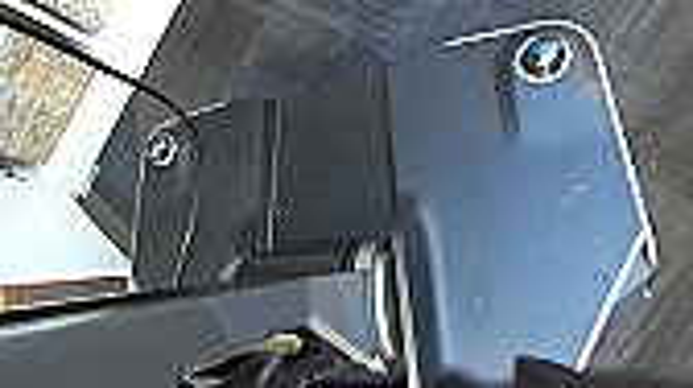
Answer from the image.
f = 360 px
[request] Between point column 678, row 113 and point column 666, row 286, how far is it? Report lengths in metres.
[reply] Around 0.285 m, point to point.
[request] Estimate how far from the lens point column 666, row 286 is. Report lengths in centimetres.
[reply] Somewhere near 57.9 cm.
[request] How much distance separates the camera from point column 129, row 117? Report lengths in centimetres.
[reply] 106.7 cm or so.
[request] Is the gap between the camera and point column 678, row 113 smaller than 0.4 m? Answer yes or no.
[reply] no
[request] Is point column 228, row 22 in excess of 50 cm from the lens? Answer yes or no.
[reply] yes
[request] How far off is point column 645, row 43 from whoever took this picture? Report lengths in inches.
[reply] Roughly 24.1 in from the viewpoint.
